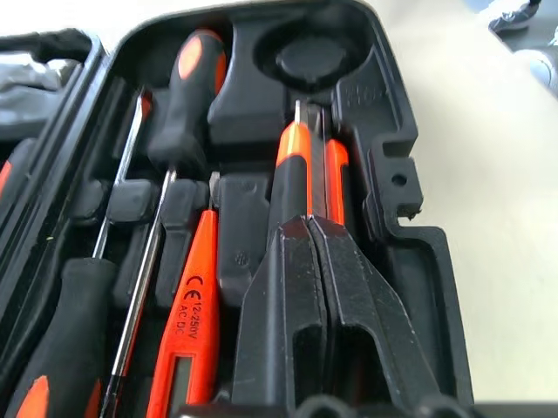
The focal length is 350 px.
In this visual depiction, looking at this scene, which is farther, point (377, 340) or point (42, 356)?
point (42, 356)

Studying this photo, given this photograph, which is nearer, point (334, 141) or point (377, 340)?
point (377, 340)

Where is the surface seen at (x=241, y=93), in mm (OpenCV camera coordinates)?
(-16, -51, 152)

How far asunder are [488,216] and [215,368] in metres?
0.110

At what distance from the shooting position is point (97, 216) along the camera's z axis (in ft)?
0.438

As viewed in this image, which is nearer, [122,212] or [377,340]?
[377,340]

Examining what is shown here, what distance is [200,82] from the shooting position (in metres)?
0.160

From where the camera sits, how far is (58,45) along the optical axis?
0.624ft

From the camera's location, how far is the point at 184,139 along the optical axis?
142 millimetres

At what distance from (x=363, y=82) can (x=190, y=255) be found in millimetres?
100

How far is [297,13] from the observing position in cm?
17.6

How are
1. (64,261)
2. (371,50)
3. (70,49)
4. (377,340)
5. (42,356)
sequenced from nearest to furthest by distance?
1. (377,340)
2. (42,356)
3. (64,261)
4. (371,50)
5. (70,49)

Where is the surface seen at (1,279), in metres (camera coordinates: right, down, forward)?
(-0.095, 0.025, 0.116)

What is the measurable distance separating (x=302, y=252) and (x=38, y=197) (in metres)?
0.117

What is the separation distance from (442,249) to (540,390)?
0.049 meters

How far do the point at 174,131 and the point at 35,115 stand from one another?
0.075 meters

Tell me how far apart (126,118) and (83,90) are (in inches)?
1.01

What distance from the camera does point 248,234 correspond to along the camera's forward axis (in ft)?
0.387

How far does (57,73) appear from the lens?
0.178 metres

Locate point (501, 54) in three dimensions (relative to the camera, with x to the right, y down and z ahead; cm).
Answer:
(11.0, -7.7, 16.9)

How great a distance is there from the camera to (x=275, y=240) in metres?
0.082

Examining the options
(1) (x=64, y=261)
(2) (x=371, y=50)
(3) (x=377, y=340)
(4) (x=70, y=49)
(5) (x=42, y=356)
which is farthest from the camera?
(4) (x=70, y=49)

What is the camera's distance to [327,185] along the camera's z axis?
4.69 inches
